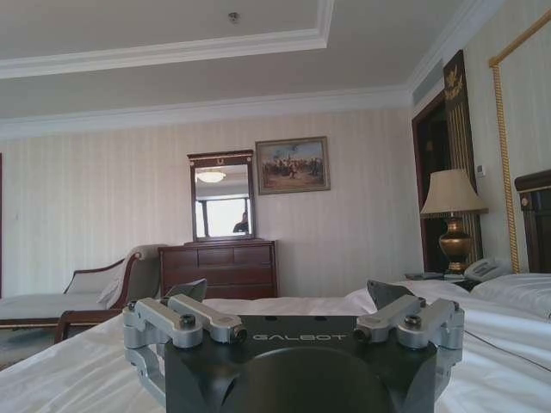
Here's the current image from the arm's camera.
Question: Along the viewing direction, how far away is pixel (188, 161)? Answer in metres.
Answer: The camera is 3.80 metres from pixel (188, 161).

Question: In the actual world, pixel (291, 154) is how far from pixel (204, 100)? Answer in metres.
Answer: Estimated: 1.13 metres.

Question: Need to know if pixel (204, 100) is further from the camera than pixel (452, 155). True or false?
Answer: true

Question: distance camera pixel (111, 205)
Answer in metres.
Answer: Pixel (111, 205) sits about 3.82 metres away.

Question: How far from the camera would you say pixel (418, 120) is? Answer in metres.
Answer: It's roughly 3.41 metres from the lens.

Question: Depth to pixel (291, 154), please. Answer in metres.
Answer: Pixel (291, 154) sits about 3.72 metres away.

